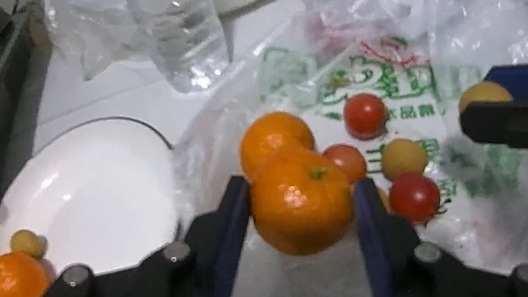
the orange at (302, 209) grip opening = 3.6cm
width of the red tomato at (365, 110) = 2.7cm
